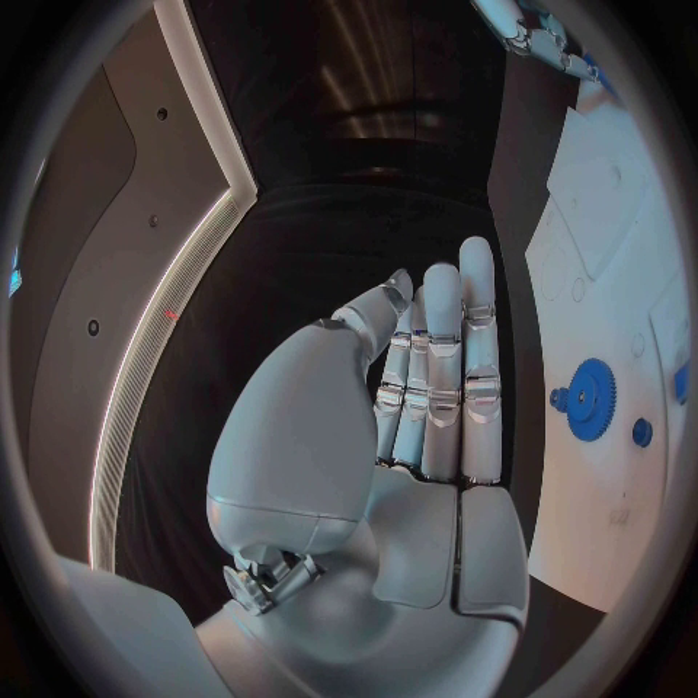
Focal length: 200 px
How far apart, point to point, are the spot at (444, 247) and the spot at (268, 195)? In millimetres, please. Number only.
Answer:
1452
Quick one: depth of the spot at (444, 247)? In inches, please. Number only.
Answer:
31.1
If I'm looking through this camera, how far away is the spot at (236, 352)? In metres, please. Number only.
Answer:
0.807
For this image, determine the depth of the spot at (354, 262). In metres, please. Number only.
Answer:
0.856
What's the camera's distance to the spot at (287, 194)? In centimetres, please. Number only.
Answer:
131.2
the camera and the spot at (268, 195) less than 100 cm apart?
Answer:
no
